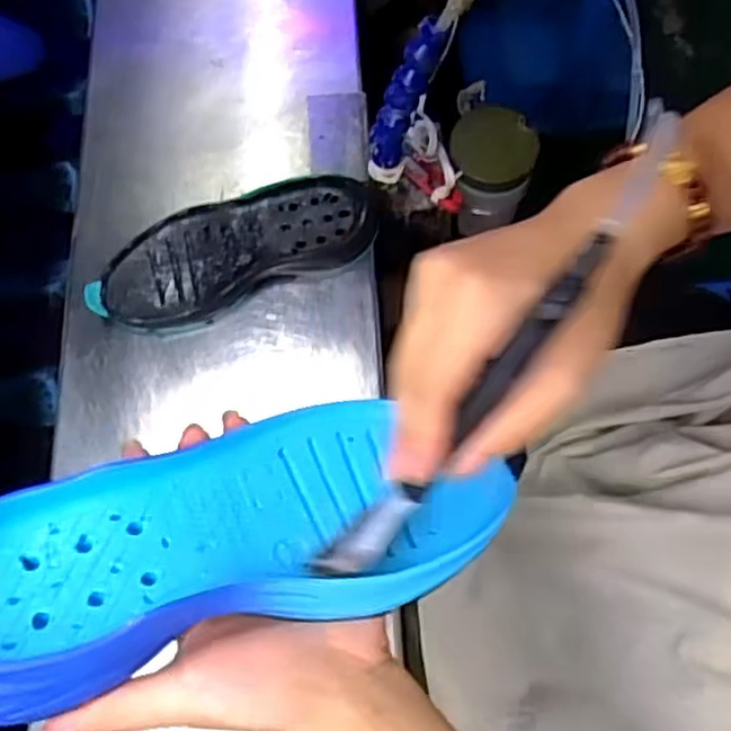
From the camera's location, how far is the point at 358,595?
319mm

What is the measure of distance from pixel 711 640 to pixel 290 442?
0.224m

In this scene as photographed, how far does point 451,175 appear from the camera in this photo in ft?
2.076

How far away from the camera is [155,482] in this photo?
33.2cm

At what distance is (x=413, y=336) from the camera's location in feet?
0.917

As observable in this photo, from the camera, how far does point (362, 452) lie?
1.191 ft

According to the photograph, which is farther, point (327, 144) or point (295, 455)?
point (327, 144)

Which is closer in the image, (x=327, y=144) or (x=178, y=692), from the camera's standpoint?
(x=178, y=692)

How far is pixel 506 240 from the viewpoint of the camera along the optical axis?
279 mm

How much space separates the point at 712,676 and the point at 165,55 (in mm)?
600

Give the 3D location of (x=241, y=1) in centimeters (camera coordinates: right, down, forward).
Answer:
(-11.2, -33.0, 66.2)

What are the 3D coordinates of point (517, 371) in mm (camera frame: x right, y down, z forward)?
(53, 0, 272)

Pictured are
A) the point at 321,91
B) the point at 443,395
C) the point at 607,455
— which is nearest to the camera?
the point at 443,395

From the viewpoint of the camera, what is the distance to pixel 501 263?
0.870ft

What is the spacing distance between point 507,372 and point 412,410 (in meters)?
0.036

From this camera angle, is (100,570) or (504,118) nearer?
(100,570)

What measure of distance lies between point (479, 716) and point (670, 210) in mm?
379

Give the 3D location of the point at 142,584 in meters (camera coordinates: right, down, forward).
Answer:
(-0.085, 0.080, 0.308)

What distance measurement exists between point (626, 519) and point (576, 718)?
0.411 feet

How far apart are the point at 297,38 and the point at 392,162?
0.565 feet

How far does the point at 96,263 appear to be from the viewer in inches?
23.28

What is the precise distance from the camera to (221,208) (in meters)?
0.578

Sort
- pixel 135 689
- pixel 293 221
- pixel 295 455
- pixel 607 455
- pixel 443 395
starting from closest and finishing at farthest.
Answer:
1. pixel 443 395
2. pixel 135 689
3. pixel 295 455
4. pixel 607 455
5. pixel 293 221
